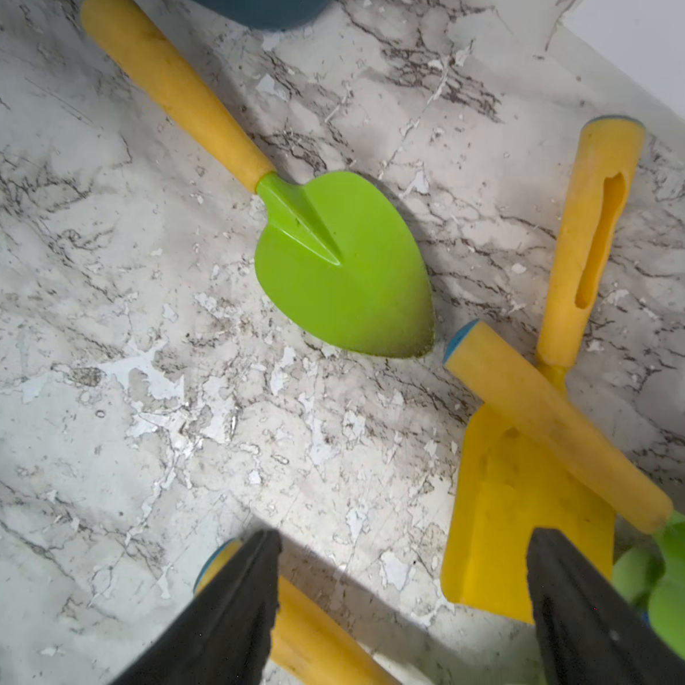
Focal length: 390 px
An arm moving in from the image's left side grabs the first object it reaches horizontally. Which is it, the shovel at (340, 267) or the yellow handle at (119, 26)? the yellow handle
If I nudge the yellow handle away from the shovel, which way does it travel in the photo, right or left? left
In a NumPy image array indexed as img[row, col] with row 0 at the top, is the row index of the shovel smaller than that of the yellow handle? no
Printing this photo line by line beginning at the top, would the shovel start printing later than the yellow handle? yes
